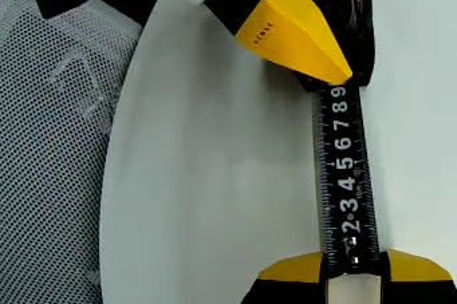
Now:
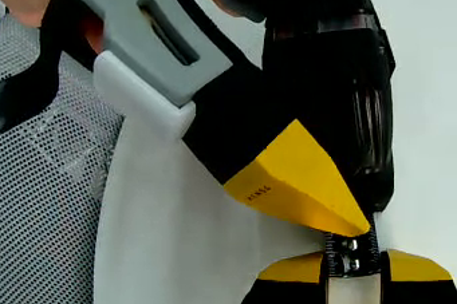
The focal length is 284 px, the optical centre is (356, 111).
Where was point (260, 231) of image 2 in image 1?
[262, 113]
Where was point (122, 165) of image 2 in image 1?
[136, 80]
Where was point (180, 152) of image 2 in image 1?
[191, 58]
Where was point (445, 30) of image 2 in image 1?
out of view
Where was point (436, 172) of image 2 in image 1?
[419, 61]
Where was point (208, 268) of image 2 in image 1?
[212, 153]
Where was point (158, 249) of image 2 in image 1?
[167, 145]
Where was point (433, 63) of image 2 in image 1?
out of view
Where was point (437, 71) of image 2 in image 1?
out of view
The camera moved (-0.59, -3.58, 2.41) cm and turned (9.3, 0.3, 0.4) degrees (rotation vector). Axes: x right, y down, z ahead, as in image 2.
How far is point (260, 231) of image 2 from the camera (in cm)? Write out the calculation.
Match in image 1: (262, 113)
Lens distortion: too large to triangulate
Depth by eye ≈ 13.4 cm
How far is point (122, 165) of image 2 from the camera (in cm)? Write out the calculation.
Match in image 1: (136, 80)
Lens distortion: too large to triangulate
Depth by eye ≈ 15.9 cm
